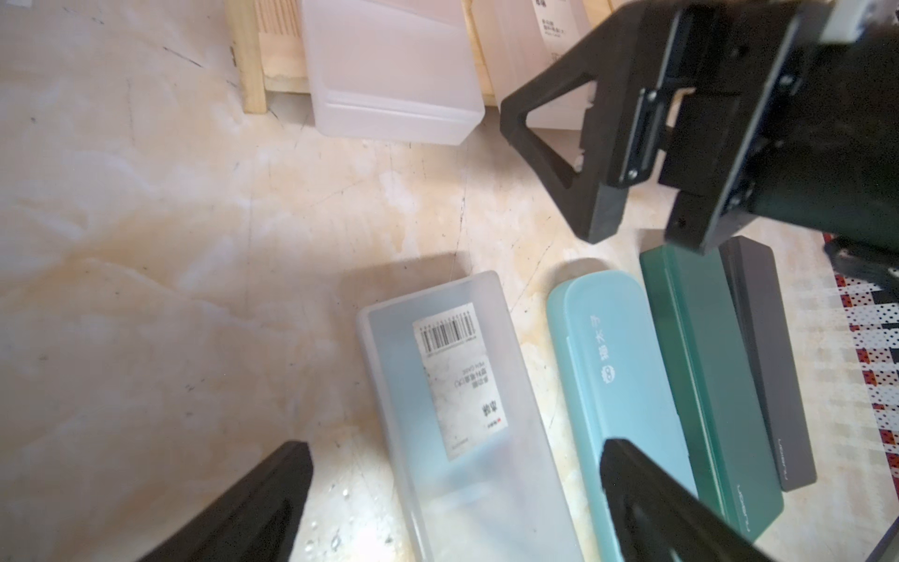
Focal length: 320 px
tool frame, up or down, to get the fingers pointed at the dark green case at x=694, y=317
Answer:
down
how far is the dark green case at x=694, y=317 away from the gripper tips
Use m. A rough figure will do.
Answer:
0.22 metres
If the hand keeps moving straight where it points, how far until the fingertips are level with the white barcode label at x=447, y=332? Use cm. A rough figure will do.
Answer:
5 centimetres
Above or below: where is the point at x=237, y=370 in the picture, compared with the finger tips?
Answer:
above
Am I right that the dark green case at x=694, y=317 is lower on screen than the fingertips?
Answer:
no
